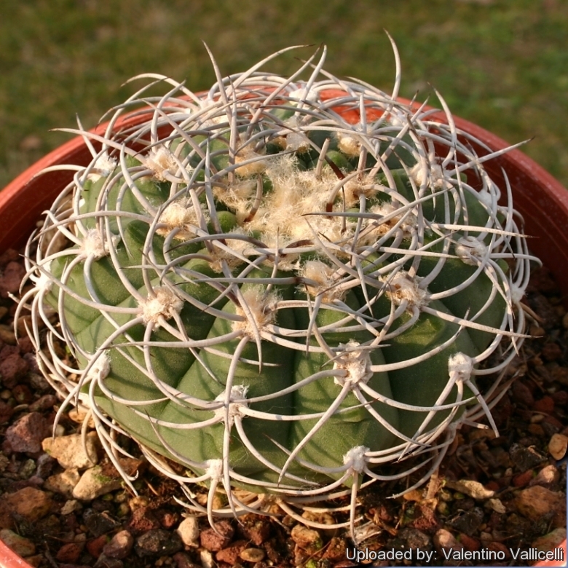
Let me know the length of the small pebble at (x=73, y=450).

0.5 inches

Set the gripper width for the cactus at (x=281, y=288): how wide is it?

3.5 inches

